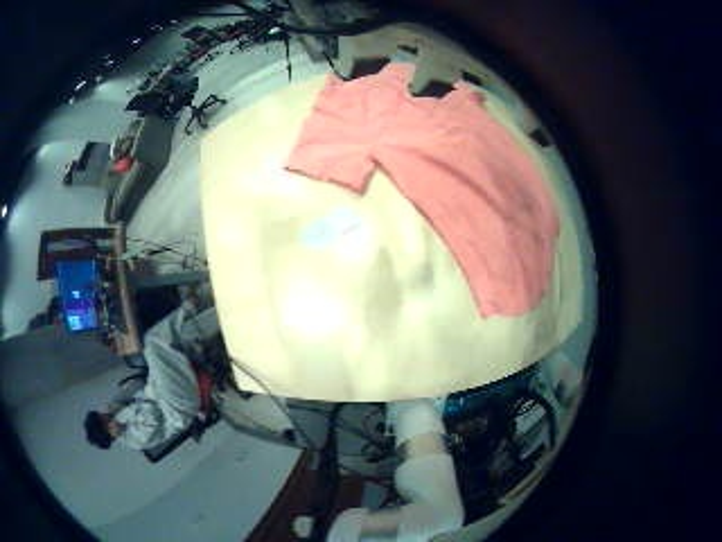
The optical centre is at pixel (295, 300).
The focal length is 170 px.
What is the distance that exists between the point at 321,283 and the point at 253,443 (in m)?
1.925

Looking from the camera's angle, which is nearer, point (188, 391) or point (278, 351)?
point (278, 351)

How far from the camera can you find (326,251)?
276 mm

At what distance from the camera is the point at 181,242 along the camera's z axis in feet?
5.224

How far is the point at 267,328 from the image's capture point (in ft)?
1.142

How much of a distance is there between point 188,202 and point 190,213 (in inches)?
6.47

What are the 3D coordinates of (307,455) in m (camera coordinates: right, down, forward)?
(0.092, 1.105, 0.932)

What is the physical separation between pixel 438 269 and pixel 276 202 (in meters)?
0.307

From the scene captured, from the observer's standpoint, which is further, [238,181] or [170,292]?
[170,292]

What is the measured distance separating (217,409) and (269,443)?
0.783 meters

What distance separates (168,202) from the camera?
1.663m

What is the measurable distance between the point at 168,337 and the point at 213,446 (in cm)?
151.9

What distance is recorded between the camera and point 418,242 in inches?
8.50

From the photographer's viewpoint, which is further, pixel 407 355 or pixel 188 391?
pixel 188 391

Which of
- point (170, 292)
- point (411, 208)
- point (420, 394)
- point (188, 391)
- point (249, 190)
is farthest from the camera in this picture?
point (170, 292)

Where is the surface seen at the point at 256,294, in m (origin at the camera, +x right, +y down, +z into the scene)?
(-0.081, -0.012, 0.346)

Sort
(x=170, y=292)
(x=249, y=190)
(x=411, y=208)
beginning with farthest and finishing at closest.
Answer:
(x=170, y=292), (x=249, y=190), (x=411, y=208)

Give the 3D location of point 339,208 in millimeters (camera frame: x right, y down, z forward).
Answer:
(74, -152, 254)

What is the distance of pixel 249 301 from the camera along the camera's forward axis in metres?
0.356

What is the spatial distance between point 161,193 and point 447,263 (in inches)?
119.82

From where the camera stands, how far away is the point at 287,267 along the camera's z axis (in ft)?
1.011

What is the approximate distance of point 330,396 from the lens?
31.5cm

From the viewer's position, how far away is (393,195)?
0.216m
